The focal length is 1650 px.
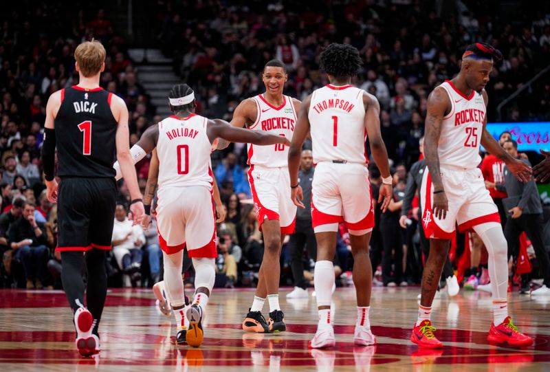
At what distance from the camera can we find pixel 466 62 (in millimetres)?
12547

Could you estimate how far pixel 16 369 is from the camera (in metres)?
9.49

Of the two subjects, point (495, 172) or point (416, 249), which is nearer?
point (495, 172)

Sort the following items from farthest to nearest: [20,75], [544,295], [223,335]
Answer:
[20,75], [544,295], [223,335]

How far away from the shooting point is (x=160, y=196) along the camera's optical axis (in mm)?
12570

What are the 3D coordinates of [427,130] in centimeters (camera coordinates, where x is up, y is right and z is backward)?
(41, 114, -1227)

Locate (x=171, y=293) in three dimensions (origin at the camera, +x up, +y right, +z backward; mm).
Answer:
(-832, -797, -12718)

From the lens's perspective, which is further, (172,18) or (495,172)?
(172,18)

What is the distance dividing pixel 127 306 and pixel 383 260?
389 inches

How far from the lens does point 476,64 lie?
12.4 metres

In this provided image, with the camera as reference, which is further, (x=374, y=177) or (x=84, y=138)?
(x=374, y=177)

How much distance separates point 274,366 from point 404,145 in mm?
24800

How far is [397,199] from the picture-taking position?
28919mm

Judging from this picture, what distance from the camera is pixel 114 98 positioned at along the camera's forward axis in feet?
37.8

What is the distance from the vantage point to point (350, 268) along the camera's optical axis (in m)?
30.9

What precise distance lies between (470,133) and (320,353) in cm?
241

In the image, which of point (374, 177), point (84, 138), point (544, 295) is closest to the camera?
point (84, 138)

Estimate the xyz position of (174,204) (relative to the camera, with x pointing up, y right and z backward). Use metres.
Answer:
(-0.14, -0.75, -12.33)

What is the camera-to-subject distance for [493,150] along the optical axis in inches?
517

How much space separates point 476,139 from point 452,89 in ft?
1.38

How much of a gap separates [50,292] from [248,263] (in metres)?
5.87

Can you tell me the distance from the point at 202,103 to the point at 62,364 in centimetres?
2757

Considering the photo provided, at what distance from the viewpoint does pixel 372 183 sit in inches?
1137
